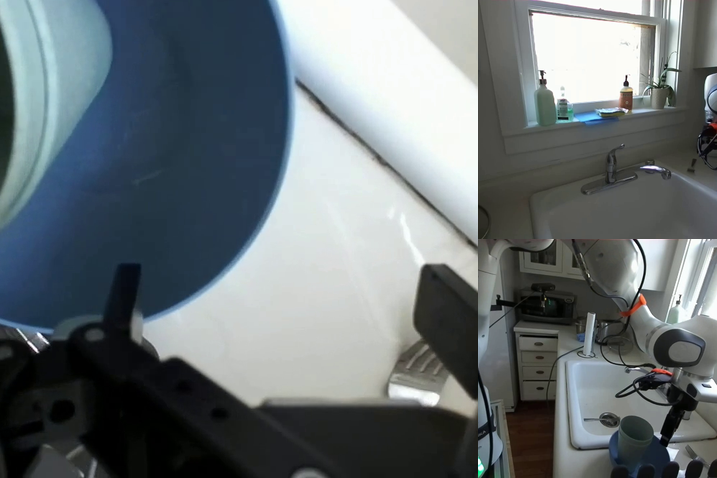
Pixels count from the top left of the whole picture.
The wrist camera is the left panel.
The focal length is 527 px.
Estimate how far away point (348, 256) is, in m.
0.250
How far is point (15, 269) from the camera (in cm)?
22.4
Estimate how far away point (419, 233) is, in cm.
24.3
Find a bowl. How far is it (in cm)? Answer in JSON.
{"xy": [193, 177], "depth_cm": 22.4}
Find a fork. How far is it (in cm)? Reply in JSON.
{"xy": [419, 369], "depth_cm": 26.4}
